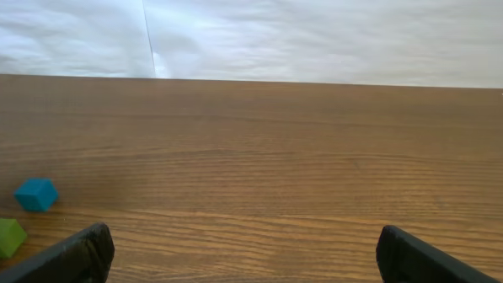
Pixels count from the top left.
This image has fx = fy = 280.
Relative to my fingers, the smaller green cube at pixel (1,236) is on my left.
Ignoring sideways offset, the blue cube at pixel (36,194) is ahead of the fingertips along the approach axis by 0.168 m.
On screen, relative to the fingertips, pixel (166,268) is lower.
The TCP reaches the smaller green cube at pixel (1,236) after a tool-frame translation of 0.231 m left, 0.116 m down and 0.113 m forward.
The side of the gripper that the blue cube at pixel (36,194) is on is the left.
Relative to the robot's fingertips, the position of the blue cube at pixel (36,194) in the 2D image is higher.
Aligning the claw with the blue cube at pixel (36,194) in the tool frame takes 0.232 m left and 0.108 m down.
